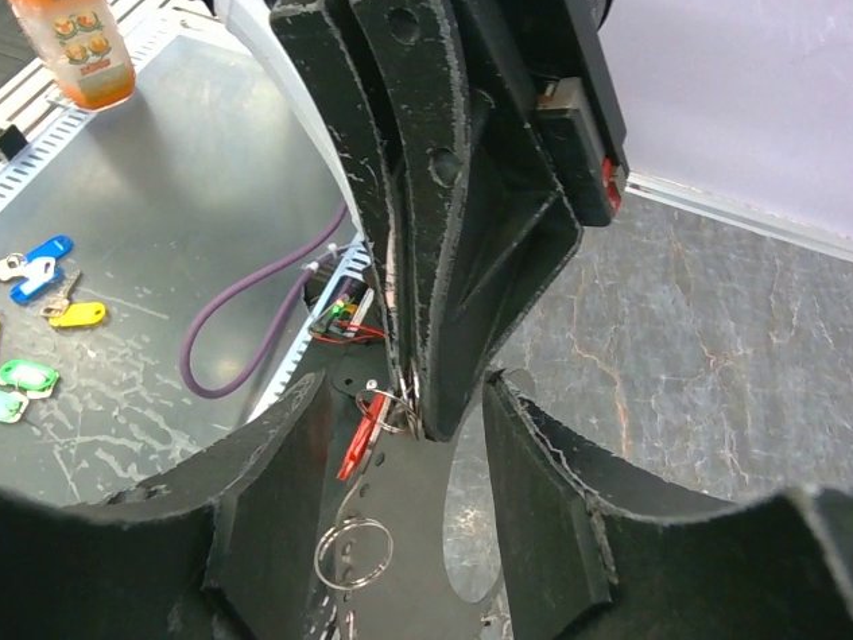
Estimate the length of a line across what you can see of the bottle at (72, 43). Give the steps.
Real size ≈ 7.9 cm
Edges: (41, 57), (115, 24)
Size in the image = √((115 - 41)² + (57 - 24)²) = 81 px
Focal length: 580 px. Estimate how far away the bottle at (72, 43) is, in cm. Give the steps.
Distance = focal length · real size / size in the image = 580 · 7.9 / 81 = 56.6 cm
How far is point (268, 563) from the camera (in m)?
0.086
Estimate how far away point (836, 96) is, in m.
0.538
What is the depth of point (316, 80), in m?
0.147
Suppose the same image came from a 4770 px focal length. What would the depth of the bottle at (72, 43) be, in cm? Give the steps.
Distance = focal length · real size / size in the image = 4770 · 7.9 / 81 = 465.2 cm
